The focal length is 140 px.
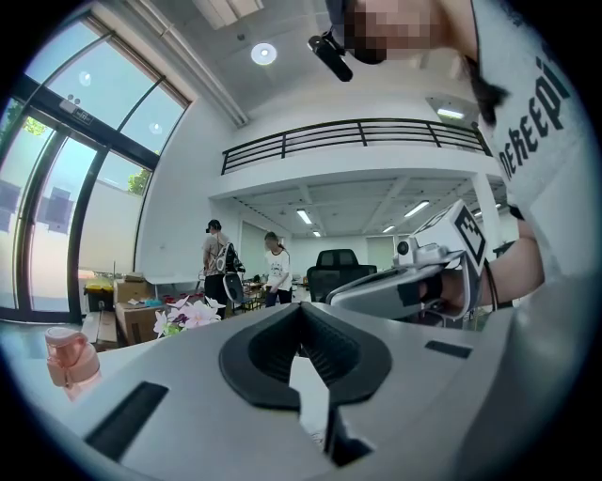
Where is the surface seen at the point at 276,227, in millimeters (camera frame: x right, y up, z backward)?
(-857, 334, -5206)

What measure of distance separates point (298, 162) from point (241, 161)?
4.868ft

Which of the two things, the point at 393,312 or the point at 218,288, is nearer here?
the point at 393,312

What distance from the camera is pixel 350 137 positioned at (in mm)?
2187

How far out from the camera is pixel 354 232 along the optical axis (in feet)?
16.162

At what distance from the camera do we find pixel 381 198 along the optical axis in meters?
3.023

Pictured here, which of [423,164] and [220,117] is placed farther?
[220,117]

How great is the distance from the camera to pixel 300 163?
2.140 meters

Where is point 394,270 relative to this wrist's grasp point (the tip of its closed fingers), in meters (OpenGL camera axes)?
(0.100, 0.016, -0.030)

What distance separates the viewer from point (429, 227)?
129 mm

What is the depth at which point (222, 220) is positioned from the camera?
294.1 centimetres

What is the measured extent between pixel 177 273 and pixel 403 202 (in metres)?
5.195

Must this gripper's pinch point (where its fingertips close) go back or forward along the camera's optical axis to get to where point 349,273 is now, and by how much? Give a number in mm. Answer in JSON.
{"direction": "forward", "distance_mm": 1000}

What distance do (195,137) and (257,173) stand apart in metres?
1.581

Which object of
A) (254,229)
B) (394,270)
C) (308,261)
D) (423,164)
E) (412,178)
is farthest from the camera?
(308,261)

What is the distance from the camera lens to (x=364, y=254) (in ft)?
15.132

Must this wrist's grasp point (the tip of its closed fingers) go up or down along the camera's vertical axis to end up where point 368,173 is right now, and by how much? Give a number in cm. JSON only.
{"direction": "up", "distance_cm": 102.0}

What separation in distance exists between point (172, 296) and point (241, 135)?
3733 mm

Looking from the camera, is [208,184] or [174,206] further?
[208,184]

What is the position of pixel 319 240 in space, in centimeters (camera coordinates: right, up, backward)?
(72.5, -15.1, -504.6)

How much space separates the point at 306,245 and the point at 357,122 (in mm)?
3999

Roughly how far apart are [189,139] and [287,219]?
3.373 meters

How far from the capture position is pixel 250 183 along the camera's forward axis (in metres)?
2.348

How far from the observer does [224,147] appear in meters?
2.882

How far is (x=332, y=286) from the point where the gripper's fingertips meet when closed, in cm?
108.6

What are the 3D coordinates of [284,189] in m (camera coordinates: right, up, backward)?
(-0.307, 1.003, -2.889)

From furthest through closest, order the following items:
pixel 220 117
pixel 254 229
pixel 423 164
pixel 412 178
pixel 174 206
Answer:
pixel 254 229
pixel 220 117
pixel 412 178
pixel 174 206
pixel 423 164
